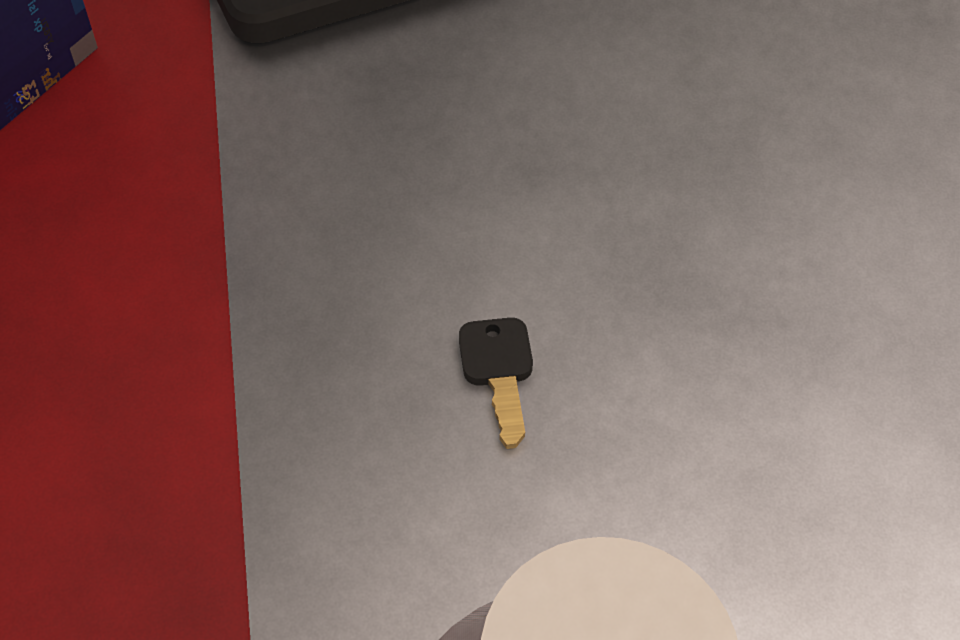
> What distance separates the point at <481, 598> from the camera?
30.7 cm.
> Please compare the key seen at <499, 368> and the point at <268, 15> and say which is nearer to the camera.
The key seen at <499, 368>.
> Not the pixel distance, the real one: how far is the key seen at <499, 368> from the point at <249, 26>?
14.4 cm.
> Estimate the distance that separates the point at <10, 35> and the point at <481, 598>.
21.1 cm.
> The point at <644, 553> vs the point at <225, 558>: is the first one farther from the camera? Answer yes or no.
No.
